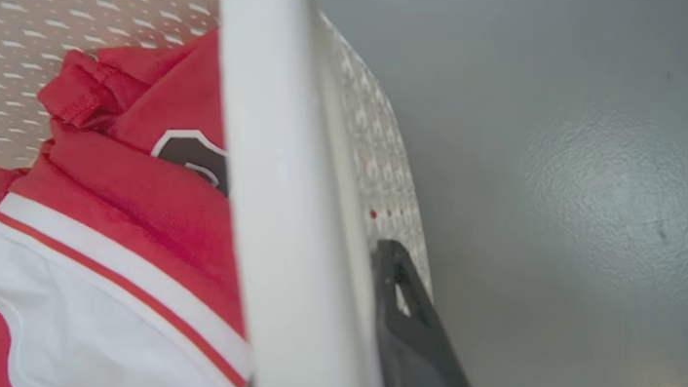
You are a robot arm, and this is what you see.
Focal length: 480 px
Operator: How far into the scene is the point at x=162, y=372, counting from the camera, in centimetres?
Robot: ~15.2 centimetres
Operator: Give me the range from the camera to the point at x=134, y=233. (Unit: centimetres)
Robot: ~16.3 centimetres
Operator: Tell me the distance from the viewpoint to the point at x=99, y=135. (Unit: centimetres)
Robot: ~18.4 centimetres
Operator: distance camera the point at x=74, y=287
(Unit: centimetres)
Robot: ~16.3 centimetres
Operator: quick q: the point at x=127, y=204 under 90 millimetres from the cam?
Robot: No
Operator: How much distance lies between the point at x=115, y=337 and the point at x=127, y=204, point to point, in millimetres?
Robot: ~47 millimetres
